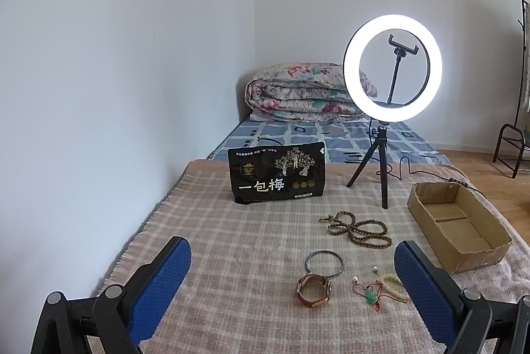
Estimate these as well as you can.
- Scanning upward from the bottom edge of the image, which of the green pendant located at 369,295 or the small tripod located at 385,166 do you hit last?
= the small tripod
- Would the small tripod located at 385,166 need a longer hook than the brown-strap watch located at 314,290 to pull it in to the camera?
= yes
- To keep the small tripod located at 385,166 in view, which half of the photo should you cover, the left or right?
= left
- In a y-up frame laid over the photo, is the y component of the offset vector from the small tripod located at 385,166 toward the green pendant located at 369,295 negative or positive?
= negative
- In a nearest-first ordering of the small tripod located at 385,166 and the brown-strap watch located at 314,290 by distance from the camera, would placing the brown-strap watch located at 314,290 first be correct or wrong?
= correct
